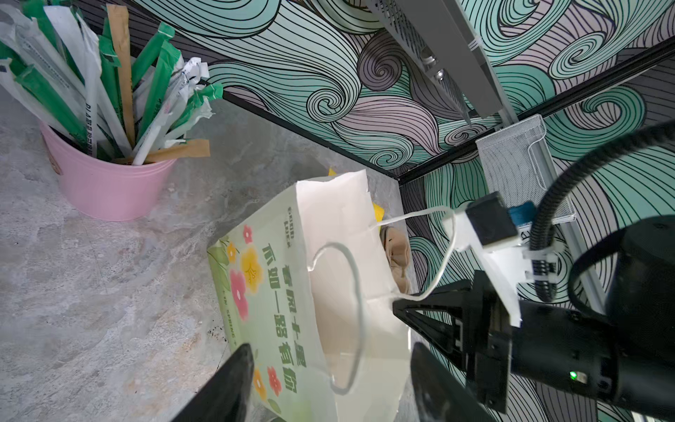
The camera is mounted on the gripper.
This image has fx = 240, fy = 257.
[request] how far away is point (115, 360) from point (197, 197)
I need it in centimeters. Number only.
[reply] 22.8
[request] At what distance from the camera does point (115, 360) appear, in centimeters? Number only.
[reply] 28.3
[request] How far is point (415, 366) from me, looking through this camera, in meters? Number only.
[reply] 0.091
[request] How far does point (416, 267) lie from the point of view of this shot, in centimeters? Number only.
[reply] 87.8
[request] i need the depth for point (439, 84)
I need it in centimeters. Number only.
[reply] 38.0
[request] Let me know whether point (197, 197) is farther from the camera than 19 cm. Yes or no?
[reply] Yes
